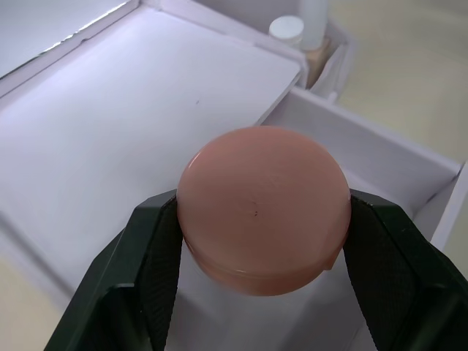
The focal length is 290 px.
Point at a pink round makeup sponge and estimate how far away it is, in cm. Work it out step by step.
Pixel: (264, 205)
Opposite edges: (188, 247), (341, 171)
Span in the image = sqrt((341 - 188)^2 + (247 - 171)^2) = 171 px
Real span ≈ 4.9 cm
Depth = focal length * real span / span in the image = 290 * 4.9 / 171 = 8.3 cm
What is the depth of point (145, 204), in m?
0.081
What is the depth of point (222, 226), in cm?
7.5
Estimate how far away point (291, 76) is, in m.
0.156
